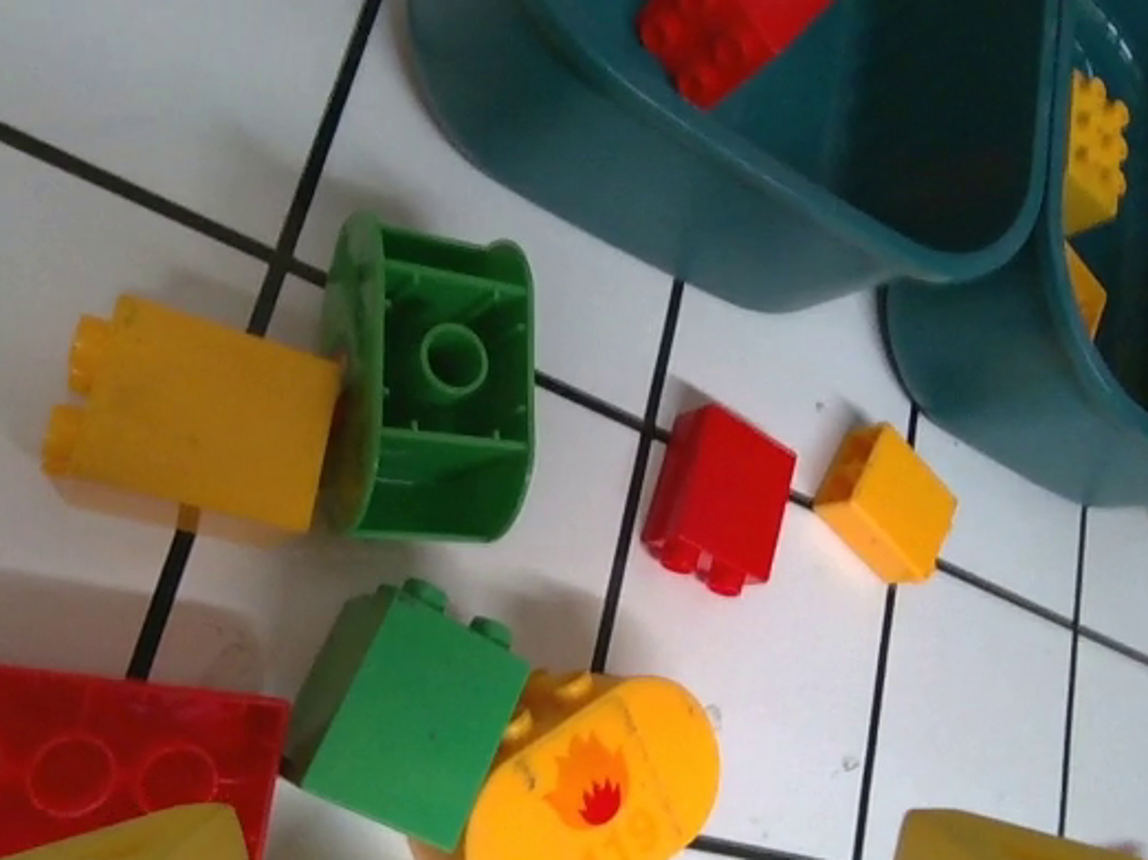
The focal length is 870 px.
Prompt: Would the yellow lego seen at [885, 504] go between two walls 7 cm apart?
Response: Yes.

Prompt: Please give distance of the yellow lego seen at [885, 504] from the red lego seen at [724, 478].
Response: Around 6.1 cm.

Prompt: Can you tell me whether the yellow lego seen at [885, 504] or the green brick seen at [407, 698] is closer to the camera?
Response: The green brick.

